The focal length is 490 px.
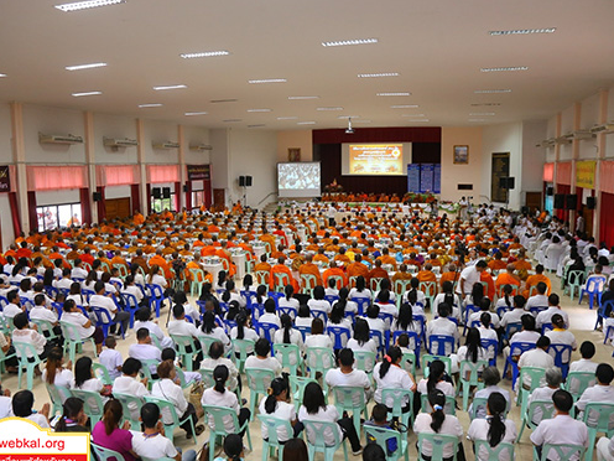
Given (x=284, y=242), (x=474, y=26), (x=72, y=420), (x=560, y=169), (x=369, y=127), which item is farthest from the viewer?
(x=369, y=127)

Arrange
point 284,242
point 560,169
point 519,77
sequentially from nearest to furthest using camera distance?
1. point 519,77
2. point 284,242
3. point 560,169

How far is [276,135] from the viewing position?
33.7 m

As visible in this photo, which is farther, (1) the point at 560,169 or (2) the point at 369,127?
(2) the point at 369,127

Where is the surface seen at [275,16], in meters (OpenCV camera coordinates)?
(-0.45, -3.03, 6.98)

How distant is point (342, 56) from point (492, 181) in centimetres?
2228

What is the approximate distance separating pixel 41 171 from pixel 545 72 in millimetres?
16053

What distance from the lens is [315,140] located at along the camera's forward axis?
32.9 meters

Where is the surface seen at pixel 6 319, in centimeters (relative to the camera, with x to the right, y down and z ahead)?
(-467, 138, 774)

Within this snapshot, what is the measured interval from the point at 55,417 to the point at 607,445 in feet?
18.5

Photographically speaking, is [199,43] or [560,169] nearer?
[199,43]

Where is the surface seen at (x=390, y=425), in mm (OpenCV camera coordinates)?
(765, 1783, 4546)

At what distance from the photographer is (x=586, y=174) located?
52.0 ft

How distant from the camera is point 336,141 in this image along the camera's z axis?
106ft

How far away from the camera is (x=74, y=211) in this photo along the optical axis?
19727mm

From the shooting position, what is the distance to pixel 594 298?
10.5 meters

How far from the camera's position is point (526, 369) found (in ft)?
18.6

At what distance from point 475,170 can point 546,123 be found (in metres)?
6.07

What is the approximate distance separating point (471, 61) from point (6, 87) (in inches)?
458

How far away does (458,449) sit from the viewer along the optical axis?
461 cm

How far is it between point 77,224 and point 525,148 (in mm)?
21729

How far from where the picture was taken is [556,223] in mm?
18326

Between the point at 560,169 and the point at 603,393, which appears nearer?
the point at 603,393
